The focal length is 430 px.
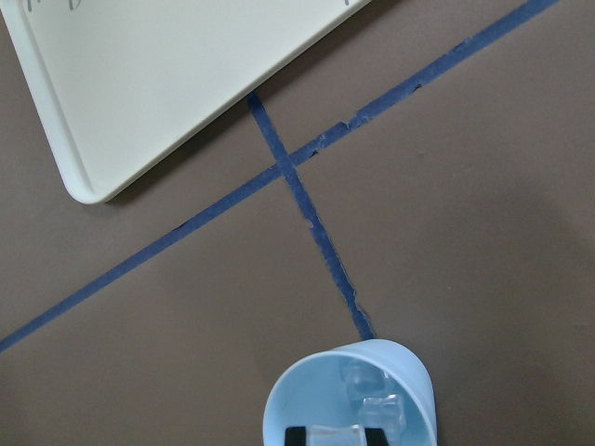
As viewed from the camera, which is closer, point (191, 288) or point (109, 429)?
point (191, 288)

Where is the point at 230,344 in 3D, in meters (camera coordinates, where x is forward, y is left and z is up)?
(0.300, 0.048, -0.086)

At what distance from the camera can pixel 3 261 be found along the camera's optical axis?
397 millimetres

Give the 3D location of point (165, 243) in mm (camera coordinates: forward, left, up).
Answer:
(327, 101, -17)

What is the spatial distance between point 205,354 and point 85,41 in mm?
286

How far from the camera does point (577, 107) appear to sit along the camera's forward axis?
22.9cm

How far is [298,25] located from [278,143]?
8.1 cm

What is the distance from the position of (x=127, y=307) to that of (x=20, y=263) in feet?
0.428

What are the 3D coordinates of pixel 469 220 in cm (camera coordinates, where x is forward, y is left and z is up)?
(24.6, -9.7, 0.1)

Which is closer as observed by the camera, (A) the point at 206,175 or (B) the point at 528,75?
(B) the point at 528,75

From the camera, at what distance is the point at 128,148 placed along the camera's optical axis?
34.5 centimetres

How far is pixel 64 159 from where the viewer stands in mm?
364

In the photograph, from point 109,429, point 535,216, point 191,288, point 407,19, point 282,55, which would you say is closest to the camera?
point 535,216

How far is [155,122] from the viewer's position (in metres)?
0.335

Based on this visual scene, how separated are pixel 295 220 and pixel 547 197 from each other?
148 mm

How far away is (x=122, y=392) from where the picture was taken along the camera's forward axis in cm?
33.4

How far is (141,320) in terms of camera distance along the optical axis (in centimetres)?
33.1

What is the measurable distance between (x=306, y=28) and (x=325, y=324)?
19.8 cm

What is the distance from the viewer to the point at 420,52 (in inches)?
10.32

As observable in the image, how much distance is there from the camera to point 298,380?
0.204 meters

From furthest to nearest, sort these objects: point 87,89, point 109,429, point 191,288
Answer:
point 87,89 > point 109,429 > point 191,288

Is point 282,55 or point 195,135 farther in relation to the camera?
point 195,135

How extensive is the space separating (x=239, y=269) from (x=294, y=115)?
0.371 ft
